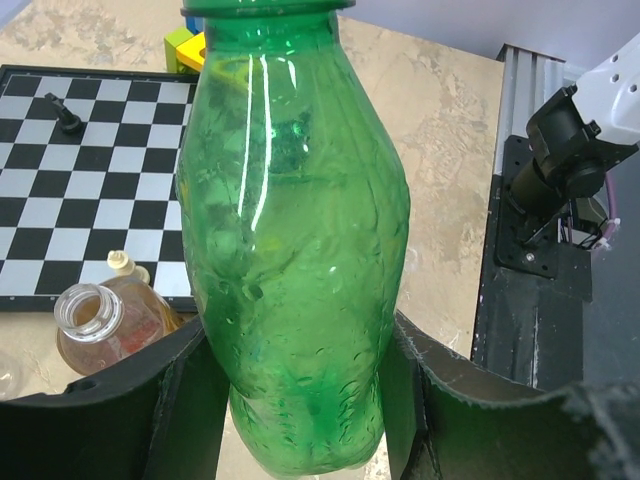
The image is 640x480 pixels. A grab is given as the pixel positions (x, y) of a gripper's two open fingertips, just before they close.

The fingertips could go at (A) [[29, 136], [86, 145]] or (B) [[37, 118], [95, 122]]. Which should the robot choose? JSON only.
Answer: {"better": "B", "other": "misses"}

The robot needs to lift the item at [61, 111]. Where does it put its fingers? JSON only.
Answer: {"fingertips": [[51, 127], [84, 113]]}

